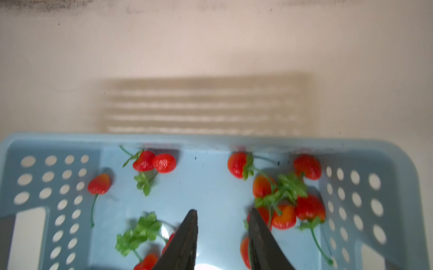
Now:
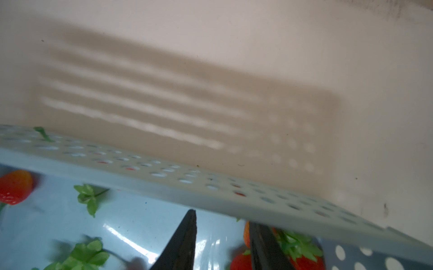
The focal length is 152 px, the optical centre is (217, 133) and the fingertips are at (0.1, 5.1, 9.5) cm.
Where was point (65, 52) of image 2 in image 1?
[116, 96]
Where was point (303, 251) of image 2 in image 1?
[297, 191]
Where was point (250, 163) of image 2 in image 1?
[248, 139]
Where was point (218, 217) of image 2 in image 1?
[231, 185]
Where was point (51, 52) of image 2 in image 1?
[109, 98]
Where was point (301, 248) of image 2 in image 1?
[295, 189]
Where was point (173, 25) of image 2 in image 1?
[179, 60]
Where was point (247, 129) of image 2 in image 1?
[241, 115]
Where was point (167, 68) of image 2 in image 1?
[179, 88]
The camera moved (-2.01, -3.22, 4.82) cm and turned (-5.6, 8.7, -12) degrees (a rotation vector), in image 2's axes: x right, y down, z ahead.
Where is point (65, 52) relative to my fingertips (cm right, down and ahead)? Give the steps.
Same point in image 1: (116, 96)
Lens distortion: small
Without the rotation = (116, 96) rotated by (5.6, -8.7, 12) degrees = (88, 48)
Shift in x = 88 - 65 = 23 px
Pixels from centre = 88 - 217 = -129 px
Depth = (focal length · move right - pixels from centre · move ahead) / shift = (152 · (-2.01) - (-129) · 4.82) / 23 = (-305.52 - (-621.78)) / 23 = 316.26 / 23 = 13.8 cm
Right of the camera ≈ -13.9 cm
Down from the camera ≈ -6.8 cm
From the fingertips = (right, down, depth) - fingertips = (-13.9, -6.8, 13.8) - (0.1, 5.1, 9.5) = (-14.0, -11.9, 4.3) cm
Between the fingers? no
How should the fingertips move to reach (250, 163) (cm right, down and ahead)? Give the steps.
Same point in image 1: (248, 139)
Lens distortion: small
Without the rotation = (248, 139) rotated by (5.6, -8.7, 12) degrees = (224, 128)
Shift in y = 128 - 163 = -35 px
Pixels from centre = 128 - 133 = -5 px
Depth = (focal length · move down - pixels from centre · move ahead) / shift = (152 · (-3.22) - (-5) · 4.82) / (-35) = (-489.44 - (-24.1)) / (-35) = -465.34 / (-35) = 13.3 cm
Right of the camera ≈ 2.9 cm
Down from the camera ≈ 2.4 cm
From the fingertips = (right, down, depth) - fingertips = (2.9, 2.4, 13.3) - (0.1, 5.1, 9.5) = (2.8, -2.7, 3.8) cm
Between the fingers? no
